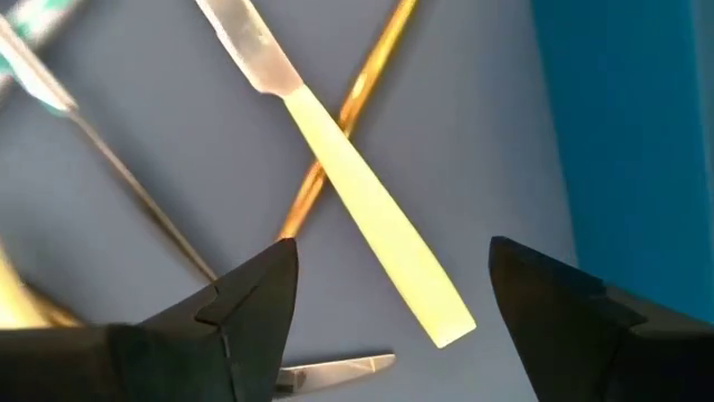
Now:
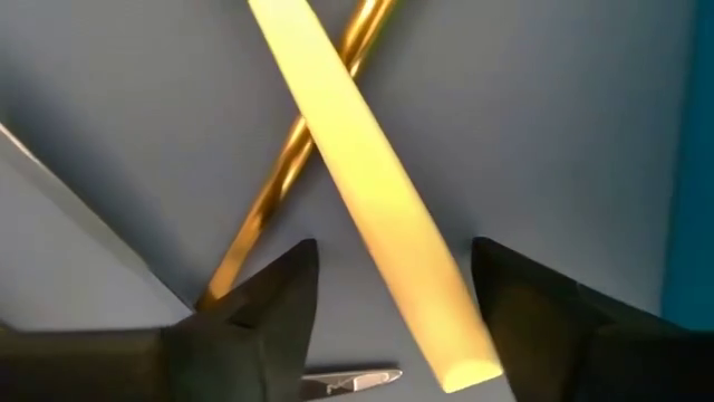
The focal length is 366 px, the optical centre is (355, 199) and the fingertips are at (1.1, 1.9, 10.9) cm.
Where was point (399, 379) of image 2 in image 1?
[394, 365]
